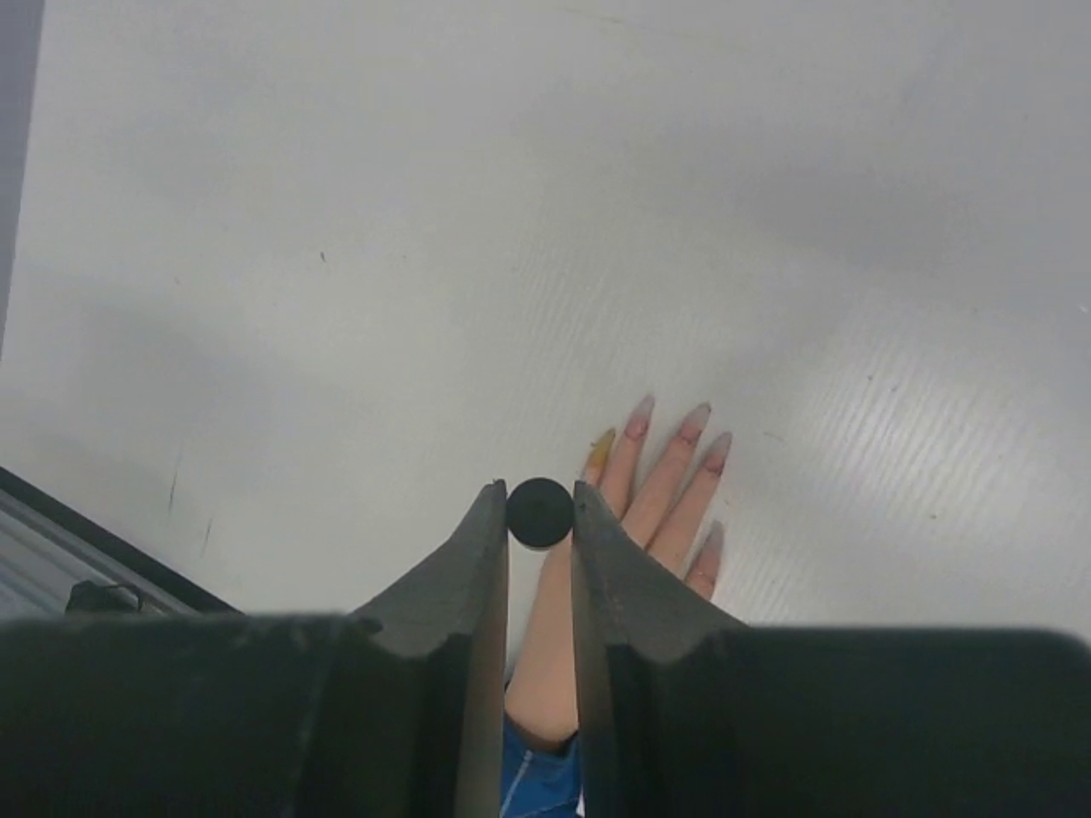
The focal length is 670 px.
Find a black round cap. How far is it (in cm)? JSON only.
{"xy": [539, 503], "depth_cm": 13.6}
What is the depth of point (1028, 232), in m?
0.296
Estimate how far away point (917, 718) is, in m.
0.031
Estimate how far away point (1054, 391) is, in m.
0.300
